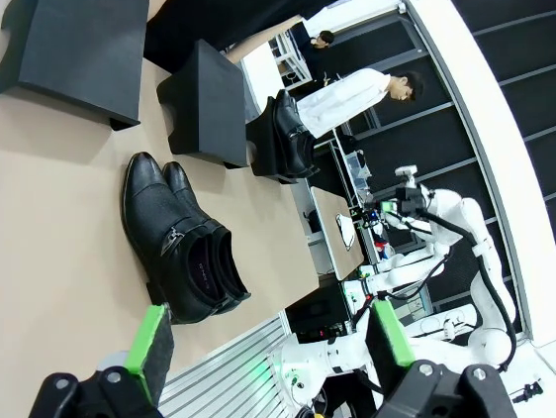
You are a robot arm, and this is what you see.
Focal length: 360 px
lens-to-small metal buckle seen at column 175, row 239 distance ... 0.47 m
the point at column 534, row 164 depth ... 3.45 m
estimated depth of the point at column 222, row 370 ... 0.80 m
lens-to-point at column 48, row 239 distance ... 0.36 m
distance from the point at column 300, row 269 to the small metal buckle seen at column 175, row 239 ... 0.71 m
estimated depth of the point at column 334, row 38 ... 4.35 m
